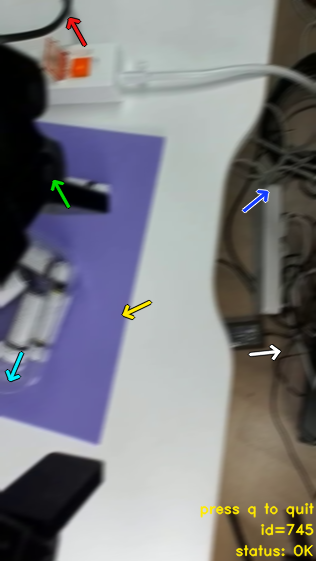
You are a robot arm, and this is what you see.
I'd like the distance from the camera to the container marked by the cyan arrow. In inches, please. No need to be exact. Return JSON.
{"result_in": 19}
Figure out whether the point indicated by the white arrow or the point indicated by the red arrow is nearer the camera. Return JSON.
{"result": "point indicated by the red arrow"}
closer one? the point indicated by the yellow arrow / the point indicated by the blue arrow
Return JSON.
{"result": "point indicated by the yellow arrow"}
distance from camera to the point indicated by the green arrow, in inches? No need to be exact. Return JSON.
{"result_in": 5}
